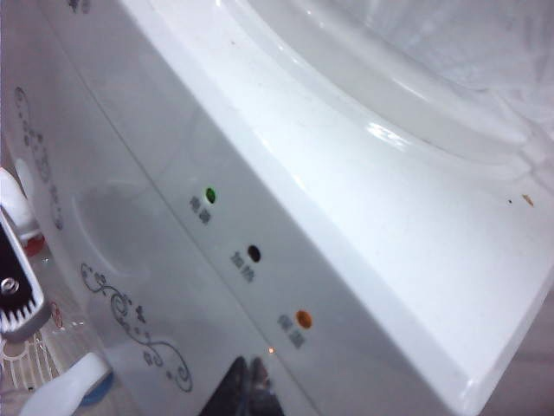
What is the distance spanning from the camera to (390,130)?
166 mm

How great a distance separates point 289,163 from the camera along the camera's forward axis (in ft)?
0.38

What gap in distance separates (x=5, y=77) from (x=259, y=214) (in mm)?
211

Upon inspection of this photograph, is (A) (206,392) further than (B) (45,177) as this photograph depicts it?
No

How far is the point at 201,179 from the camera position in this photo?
0.13m

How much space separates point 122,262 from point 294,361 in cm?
9.2

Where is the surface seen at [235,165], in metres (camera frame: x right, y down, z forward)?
(-0.014, -0.012, 0.116)

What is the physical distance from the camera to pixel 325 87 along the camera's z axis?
16.2 centimetres

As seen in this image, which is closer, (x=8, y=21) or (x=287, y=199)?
(x=287, y=199)

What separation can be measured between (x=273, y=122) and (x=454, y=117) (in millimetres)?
89

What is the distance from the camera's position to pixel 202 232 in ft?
0.43

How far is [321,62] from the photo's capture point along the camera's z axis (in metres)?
0.16

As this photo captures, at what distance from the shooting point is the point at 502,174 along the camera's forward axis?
0.20 metres

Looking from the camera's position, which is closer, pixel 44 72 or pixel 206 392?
pixel 206 392

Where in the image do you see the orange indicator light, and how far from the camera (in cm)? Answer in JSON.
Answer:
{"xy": [303, 318], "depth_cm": 11.0}

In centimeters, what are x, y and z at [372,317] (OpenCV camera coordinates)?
(2.2, 2.7, 9.7)

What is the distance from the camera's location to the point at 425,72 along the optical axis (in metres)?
0.18

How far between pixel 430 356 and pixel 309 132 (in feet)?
0.25
